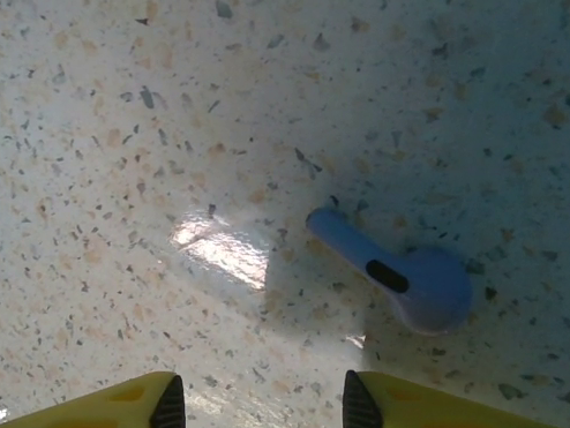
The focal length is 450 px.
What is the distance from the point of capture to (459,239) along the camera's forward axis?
0.085 m

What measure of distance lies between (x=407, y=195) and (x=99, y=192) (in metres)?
0.077

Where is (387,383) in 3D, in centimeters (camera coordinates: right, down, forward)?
(1.8, 3.1, 8.1)

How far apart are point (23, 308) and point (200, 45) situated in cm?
10.7

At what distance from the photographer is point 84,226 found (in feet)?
0.396

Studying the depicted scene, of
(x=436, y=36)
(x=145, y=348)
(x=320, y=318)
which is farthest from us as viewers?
(x=145, y=348)

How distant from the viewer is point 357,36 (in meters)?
0.082

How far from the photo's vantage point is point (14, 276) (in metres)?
0.139

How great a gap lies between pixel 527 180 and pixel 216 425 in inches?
3.88

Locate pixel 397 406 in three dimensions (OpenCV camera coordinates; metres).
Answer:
(0.018, 0.031, 0.073)

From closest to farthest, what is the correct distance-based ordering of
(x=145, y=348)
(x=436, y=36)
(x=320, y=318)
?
(x=436, y=36), (x=320, y=318), (x=145, y=348)

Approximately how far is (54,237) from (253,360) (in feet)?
0.222

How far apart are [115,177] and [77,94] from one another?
0.022 m

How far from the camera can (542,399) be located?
8.7 centimetres

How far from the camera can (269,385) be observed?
0.112 meters

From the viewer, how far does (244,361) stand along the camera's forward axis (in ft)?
0.369

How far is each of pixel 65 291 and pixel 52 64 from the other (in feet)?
0.214

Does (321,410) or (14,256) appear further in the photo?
(14,256)

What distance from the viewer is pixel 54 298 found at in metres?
0.134

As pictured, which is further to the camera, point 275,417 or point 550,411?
point 275,417

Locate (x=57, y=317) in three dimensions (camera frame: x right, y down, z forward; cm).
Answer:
(-7.2, 3.3, 13.6)

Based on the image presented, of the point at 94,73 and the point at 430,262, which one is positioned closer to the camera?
the point at 430,262

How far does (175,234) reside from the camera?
4.31 inches
